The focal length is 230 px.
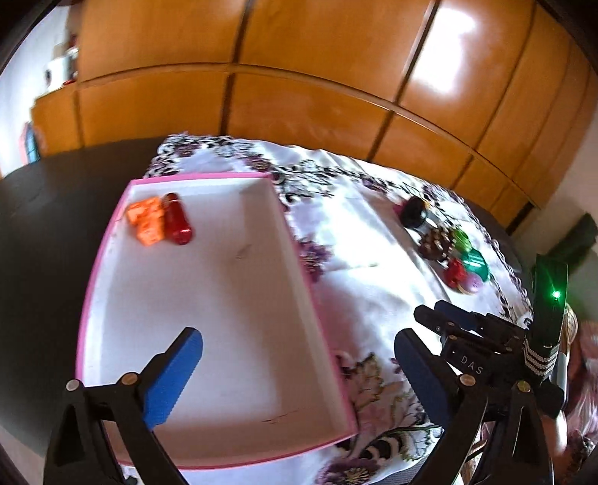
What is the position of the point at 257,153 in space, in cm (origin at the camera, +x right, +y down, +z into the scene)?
(-7.6, -16.7, 40.5)

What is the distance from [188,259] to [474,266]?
0.436 m

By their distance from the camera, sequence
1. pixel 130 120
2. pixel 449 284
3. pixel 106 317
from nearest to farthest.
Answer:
pixel 106 317 < pixel 449 284 < pixel 130 120

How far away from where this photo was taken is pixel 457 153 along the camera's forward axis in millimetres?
597

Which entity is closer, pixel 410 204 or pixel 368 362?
pixel 368 362

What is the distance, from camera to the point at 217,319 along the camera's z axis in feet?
0.584

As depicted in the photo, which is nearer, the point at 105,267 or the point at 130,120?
the point at 105,267

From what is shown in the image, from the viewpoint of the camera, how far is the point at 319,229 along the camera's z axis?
29.3cm

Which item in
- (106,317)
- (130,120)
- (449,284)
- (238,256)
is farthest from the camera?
(130,120)

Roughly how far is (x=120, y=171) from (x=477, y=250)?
0.657m

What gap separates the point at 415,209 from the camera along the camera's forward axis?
35.5 centimetres

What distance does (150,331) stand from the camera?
15.2cm

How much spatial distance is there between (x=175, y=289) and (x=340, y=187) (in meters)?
0.306

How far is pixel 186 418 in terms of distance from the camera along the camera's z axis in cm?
11.5

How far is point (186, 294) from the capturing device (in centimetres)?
18.6

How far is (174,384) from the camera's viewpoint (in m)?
0.070

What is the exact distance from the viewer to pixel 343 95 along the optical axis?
17.66 inches

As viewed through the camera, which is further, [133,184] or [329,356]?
[133,184]

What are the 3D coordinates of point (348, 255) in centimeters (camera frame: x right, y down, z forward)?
(5.9, 1.5, 27.3)

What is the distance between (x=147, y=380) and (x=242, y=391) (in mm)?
104

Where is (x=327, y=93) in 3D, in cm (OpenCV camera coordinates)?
(6.2, -33.5, 44.1)

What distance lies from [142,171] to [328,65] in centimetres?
41.6

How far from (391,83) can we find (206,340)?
608 millimetres
